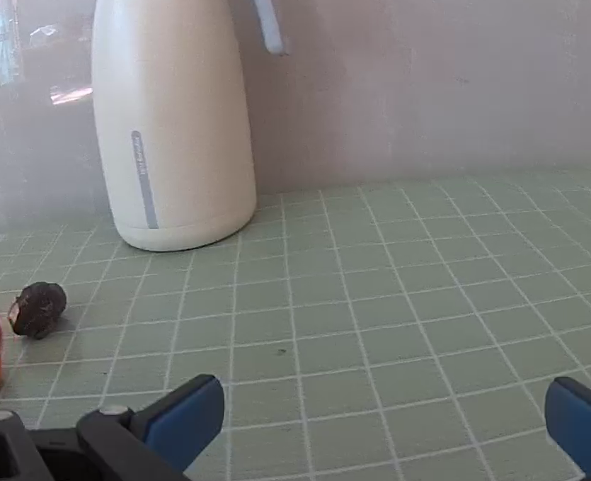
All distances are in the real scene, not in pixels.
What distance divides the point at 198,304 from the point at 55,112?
284 mm

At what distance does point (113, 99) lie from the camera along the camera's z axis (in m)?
0.366

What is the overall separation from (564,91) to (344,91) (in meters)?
0.228

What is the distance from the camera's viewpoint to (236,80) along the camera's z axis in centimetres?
38.6

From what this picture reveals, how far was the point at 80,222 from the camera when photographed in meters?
0.483

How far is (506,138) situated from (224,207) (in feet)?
0.959

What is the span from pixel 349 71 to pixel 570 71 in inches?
9.01

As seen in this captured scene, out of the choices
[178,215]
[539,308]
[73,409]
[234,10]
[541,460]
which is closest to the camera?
[541,460]

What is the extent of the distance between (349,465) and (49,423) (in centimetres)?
15.5

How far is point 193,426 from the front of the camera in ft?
0.369

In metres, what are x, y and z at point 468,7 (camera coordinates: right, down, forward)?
(0.155, -0.223, 0.445)

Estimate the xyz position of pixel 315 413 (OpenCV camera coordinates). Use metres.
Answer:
(0.008, 0.080, 0.235)

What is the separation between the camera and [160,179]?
1.230 ft

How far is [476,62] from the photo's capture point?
46.7cm

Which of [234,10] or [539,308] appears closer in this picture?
[539,308]

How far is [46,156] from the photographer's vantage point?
0.494m

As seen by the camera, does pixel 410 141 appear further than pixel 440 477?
Yes

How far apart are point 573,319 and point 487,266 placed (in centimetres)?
7.9

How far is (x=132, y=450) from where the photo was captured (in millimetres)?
78

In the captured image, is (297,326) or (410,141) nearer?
(297,326)

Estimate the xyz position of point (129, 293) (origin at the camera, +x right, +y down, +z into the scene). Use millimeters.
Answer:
(-116, 35, 354)

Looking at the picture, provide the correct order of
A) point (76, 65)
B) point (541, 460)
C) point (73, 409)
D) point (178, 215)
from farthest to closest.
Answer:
point (76, 65) > point (178, 215) > point (73, 409) > point (541, 460)

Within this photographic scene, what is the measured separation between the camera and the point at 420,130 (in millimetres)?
493
